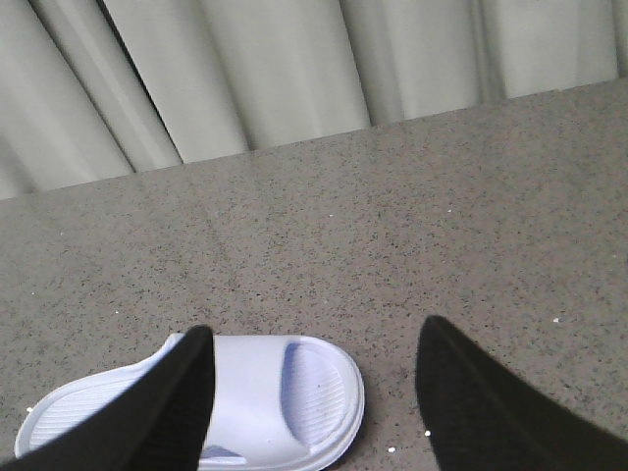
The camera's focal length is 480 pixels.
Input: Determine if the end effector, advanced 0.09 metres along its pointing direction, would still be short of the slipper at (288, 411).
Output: yes
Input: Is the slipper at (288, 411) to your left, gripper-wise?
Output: yes
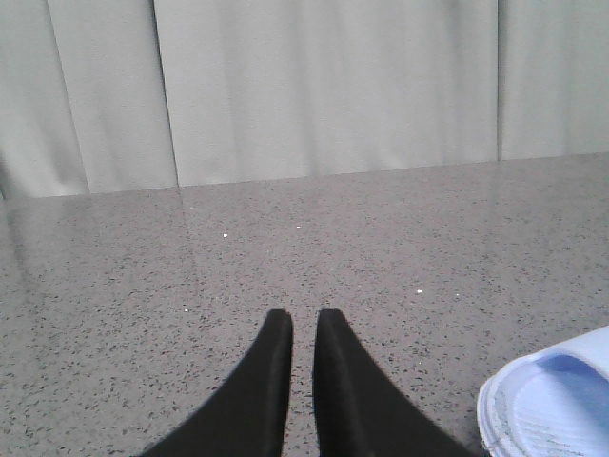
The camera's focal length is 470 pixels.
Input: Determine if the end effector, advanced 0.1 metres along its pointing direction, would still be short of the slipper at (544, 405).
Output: no
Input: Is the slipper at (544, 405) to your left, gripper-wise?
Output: no
